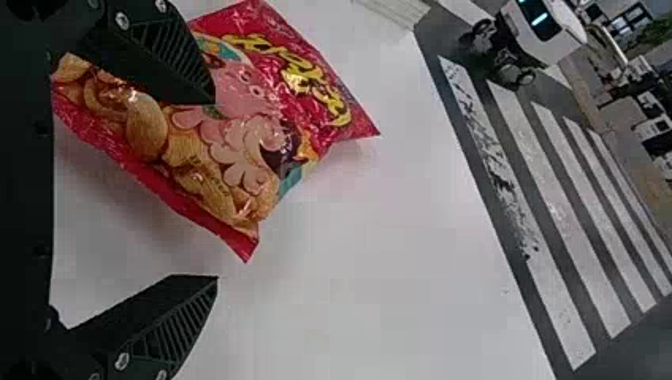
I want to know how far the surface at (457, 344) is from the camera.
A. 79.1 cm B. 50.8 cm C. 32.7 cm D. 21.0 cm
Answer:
C.
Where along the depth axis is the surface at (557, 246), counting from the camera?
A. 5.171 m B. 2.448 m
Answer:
B.
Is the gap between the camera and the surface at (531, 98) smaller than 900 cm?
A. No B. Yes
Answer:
B.
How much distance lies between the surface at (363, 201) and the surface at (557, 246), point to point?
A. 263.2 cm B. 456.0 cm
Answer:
A.
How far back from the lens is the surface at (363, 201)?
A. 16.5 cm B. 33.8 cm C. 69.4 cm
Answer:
B.
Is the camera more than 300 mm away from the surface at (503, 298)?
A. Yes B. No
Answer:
A.
